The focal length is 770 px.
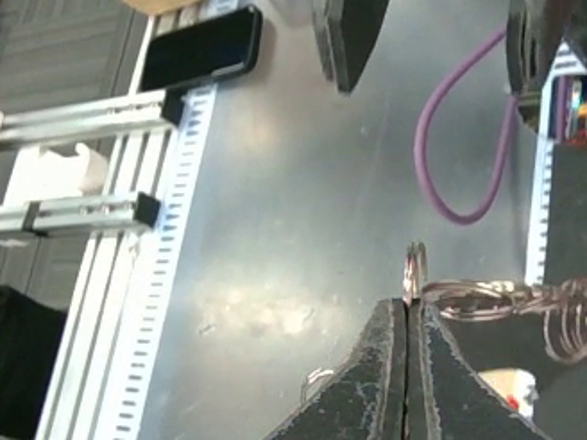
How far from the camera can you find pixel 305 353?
2.036ft

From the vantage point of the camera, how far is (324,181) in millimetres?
671

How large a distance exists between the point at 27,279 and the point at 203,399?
59.52 inches

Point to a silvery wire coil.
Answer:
(582, 312)

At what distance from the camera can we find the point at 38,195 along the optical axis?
2.875 ft

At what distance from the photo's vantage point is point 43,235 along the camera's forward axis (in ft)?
2.798

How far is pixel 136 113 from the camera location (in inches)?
31.94

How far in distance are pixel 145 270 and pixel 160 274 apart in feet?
0.067

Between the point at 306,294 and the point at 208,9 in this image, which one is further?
the point at 208,9

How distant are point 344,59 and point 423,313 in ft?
0.153

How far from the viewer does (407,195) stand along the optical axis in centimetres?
61.8

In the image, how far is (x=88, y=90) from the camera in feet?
7.501

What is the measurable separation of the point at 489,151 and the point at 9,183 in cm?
59.4

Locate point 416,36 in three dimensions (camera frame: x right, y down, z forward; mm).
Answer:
(109, -161, 671)

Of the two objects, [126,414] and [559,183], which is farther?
[126,414]

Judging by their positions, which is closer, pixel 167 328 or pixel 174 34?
pixel 167 328

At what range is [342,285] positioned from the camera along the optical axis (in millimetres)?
623

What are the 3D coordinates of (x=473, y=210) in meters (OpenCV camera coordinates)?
(0.139, -0.008, 0.580)
